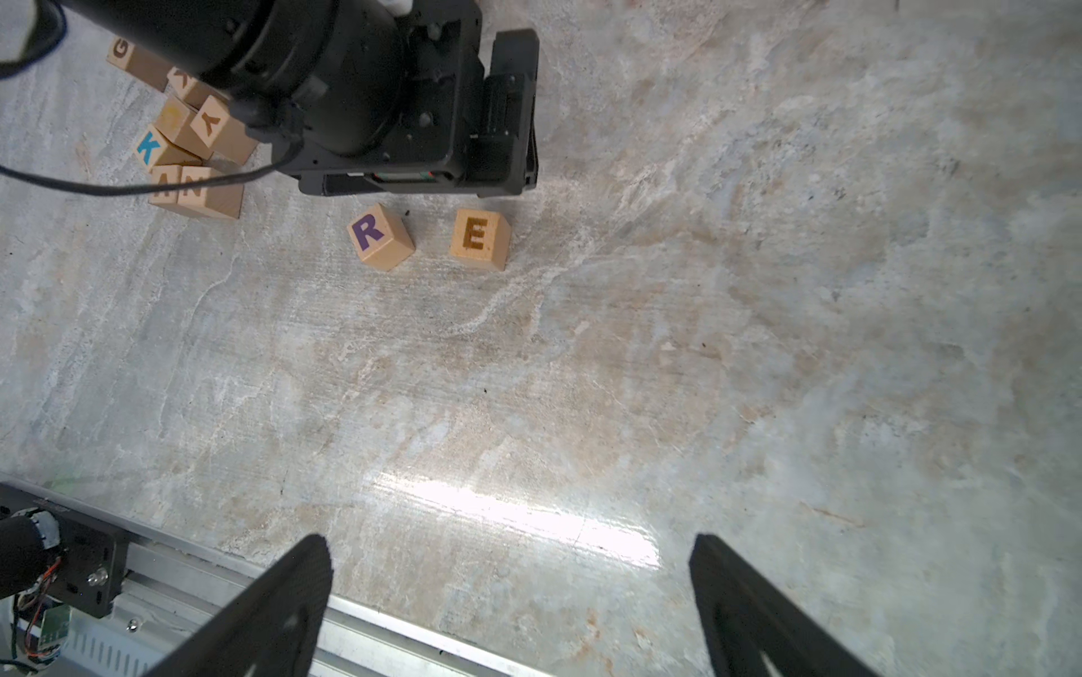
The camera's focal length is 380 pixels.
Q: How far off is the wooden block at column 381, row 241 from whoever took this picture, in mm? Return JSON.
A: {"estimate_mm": 257}
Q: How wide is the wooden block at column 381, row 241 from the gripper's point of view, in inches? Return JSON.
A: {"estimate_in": 1.4}
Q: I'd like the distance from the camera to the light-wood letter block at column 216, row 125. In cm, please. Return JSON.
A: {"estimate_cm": 30.0}
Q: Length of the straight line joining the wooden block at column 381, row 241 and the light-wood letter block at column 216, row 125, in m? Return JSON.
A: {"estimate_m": 0.180}
